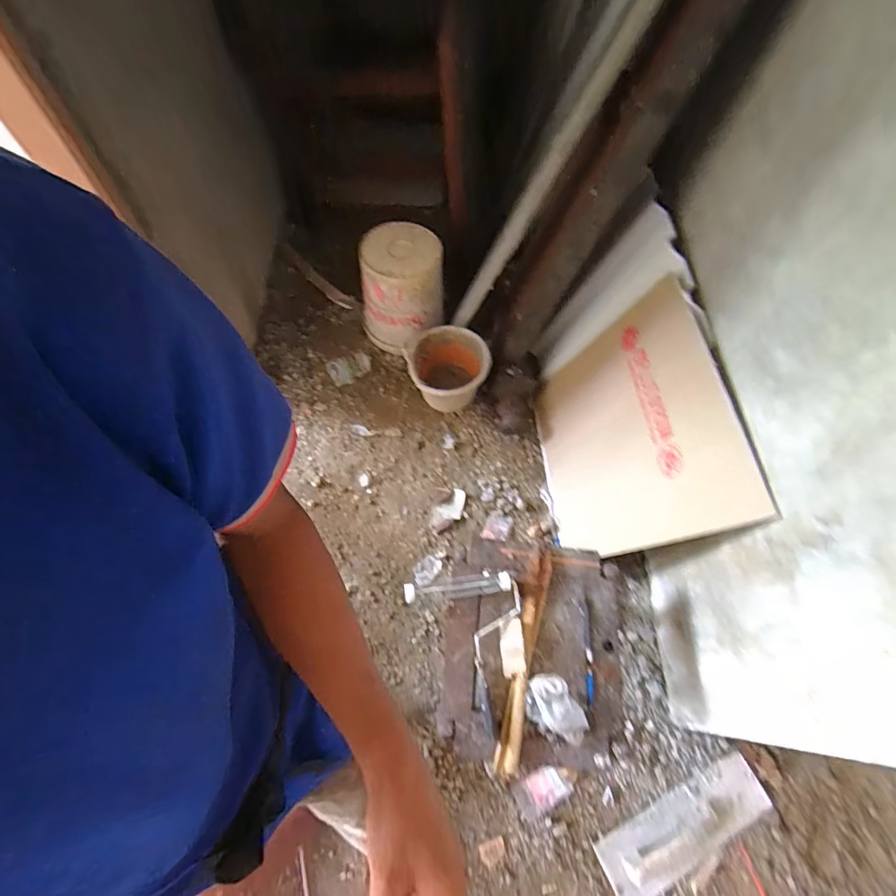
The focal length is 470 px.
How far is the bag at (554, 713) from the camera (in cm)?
98.6
